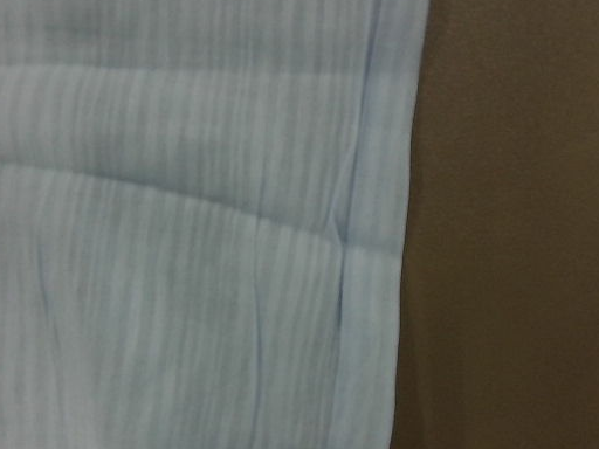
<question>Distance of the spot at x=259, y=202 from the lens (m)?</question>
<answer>About 0.147 metres.</answer>
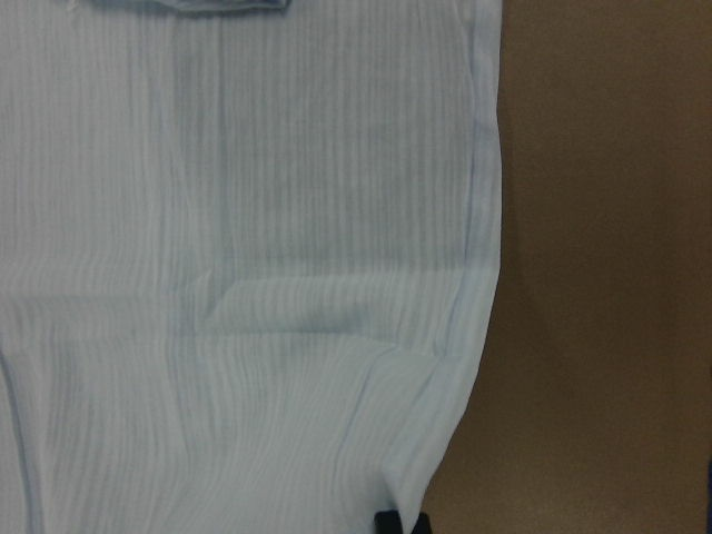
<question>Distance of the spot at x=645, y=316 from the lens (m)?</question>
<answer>About 0.221 metres.</answer>
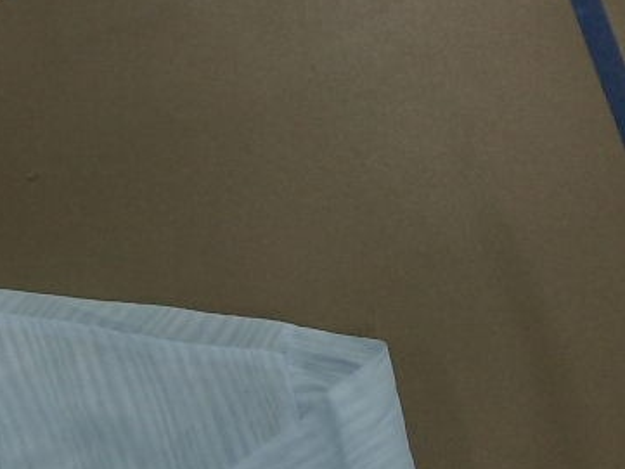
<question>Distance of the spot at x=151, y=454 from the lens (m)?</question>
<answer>About 0.278 metres.</answer>
